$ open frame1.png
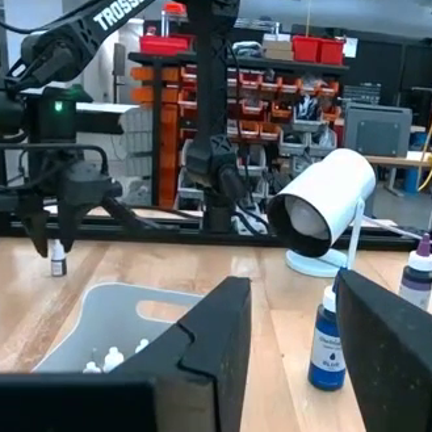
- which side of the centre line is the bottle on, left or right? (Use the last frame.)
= right
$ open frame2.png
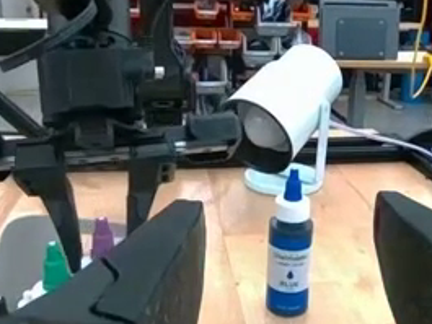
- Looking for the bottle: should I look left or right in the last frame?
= right
